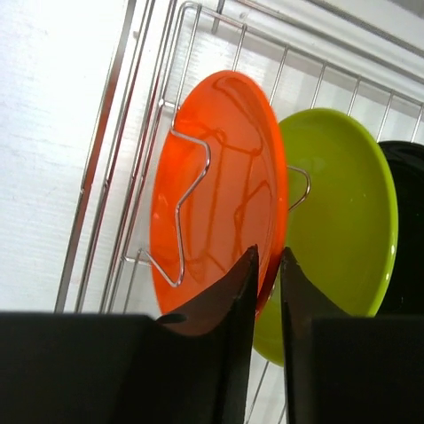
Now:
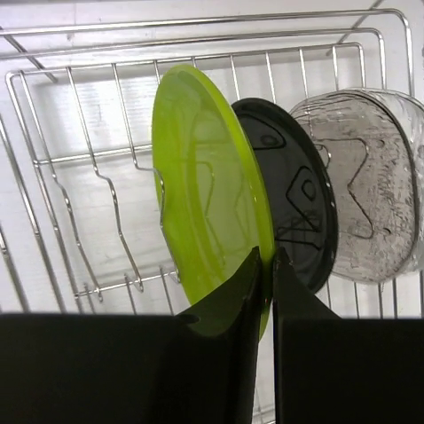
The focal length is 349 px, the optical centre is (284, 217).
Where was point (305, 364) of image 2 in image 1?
on the gripper
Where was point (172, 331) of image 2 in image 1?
on the gripper
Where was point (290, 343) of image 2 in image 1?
on the gripper
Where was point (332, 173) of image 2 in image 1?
out of view
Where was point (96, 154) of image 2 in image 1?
hidden
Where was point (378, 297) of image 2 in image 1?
hidden
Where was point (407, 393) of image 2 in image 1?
on the gripper
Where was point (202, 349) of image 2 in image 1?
on the gripper
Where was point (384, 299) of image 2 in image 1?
hidden
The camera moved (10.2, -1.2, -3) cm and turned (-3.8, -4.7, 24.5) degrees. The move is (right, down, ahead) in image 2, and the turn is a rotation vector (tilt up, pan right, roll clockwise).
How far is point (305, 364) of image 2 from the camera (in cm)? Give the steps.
In image 1: it moves with the camera, so can't triangulate
Depth: about 3.1 cm
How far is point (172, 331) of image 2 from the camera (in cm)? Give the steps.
In image 1: it moves with the camera, so can't triangulate
Depth: about 3.4 cm
